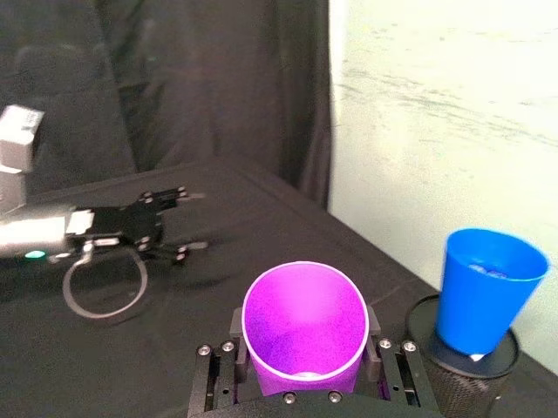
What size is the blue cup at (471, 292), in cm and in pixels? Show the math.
Physical size ≈ 9.5 cm
Endpoints: (441, 338), (510, 236)
Apparent size = √((510 - 441)² + (338 - 236)²) = 123 px
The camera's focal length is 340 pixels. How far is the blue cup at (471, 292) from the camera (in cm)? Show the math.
Distance from the camera = focal length × physical size / apparent size = 340 × 9.5 / 123 = 26.3 cm
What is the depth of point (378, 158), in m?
0.862
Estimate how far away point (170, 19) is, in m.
0.703
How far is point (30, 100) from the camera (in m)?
0.639
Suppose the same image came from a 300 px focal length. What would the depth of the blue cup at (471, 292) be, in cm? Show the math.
Distance from the camera = focal length × physical size / apparent size = 300 × 9.5 / 123 = 23.2 cm
